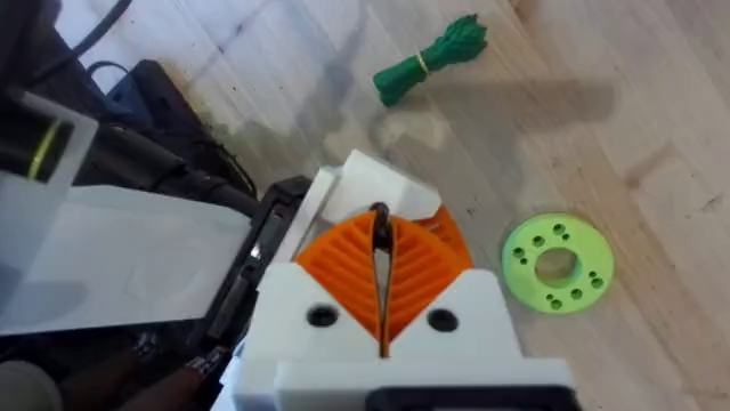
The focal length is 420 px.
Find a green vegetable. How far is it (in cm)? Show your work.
Position in the image: (432, 57)
Opposite edges: (378, 91), (485, 27)
Apparent span = sqrt((485 - 378)^2 + (91 - 27)^2) = 125 px
Actual span ≈ 9.7 cm
Distance from the camera = focal length * actual span / apparent span = 420 * 9.7 / 125 = 32.6 cm
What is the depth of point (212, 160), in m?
0.396
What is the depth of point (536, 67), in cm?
34.3
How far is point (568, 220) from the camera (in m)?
0.350
